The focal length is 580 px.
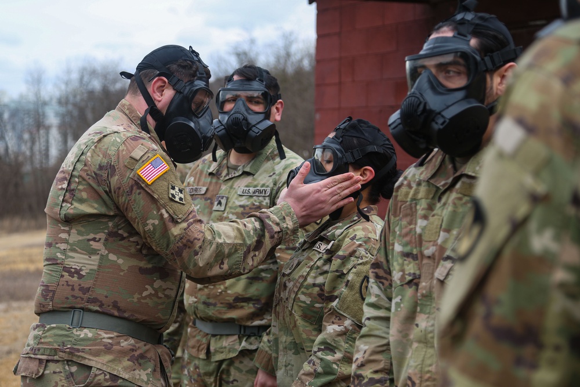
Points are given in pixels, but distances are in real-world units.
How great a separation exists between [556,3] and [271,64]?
19314mm

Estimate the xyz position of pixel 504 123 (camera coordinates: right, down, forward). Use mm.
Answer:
(315, -102, 854)

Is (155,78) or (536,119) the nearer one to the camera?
(536,119)

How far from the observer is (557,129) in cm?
81

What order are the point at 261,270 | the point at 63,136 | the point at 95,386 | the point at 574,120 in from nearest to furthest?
the point at 574,120
the point at 95,386
the point at 261,270
the point at 63,136

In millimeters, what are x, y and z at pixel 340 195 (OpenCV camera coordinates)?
(242, 8, 2805)

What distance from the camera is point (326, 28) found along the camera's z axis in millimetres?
5953

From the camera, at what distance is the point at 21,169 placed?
2141cm

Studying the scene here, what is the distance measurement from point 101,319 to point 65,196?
1.90 feet

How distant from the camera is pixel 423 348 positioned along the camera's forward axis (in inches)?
71.3

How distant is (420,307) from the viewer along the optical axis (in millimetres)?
1854

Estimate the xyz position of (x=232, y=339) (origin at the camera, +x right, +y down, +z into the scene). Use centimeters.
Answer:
(-34, 86, 344)

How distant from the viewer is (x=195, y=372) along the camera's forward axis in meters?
3.63

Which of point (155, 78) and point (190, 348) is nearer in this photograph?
point (155, 78)

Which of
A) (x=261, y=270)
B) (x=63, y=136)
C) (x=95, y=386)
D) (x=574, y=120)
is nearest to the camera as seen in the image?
(x=574, y=120)

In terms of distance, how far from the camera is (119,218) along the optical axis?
2.66 metres

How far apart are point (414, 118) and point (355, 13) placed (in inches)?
160

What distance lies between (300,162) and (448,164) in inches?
71.9

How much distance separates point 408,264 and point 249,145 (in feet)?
6.57

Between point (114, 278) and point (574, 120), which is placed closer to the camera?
point (574, 120)

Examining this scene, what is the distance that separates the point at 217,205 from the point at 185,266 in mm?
1085

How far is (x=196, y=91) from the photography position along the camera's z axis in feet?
9.71

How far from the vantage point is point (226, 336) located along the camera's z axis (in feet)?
11.4
